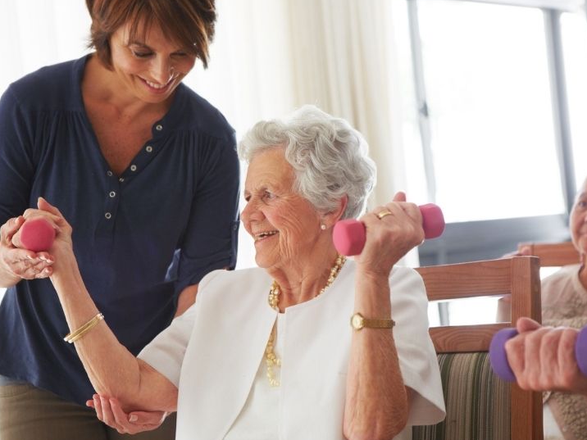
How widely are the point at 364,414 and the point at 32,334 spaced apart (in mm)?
821

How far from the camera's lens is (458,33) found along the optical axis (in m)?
5.12

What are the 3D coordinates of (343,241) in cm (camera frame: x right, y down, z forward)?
(8, 3, 137)

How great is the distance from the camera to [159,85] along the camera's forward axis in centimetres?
185

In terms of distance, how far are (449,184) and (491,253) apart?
465 millimetres

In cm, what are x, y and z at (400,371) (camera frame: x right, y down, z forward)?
(18, 25, 145)

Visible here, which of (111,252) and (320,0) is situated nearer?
(111,252)

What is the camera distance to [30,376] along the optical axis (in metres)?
1.84

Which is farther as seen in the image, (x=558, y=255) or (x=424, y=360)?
(x=558, y=255)

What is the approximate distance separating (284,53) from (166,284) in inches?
75.4

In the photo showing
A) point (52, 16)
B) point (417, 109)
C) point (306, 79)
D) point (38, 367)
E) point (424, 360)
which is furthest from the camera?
point (417, 109)

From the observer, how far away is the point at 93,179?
188cm

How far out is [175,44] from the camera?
1785 mm

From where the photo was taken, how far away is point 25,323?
1881mm

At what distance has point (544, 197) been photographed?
216 inches

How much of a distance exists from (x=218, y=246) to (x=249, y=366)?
407mm

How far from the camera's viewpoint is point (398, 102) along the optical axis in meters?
4.10

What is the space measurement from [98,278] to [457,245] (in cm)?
316

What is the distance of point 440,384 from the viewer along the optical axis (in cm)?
153

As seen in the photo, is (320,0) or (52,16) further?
(320,0)

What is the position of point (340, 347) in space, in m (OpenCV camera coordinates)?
(0.09, 0.23, 1.58)

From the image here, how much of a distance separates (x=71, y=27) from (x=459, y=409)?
2.02 m

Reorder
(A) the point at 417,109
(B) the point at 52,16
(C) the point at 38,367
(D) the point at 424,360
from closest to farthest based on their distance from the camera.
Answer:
(D) the point at 424,360
(C) the point at 38,367
(B) the point at 52,16
(A) the point at 417,109
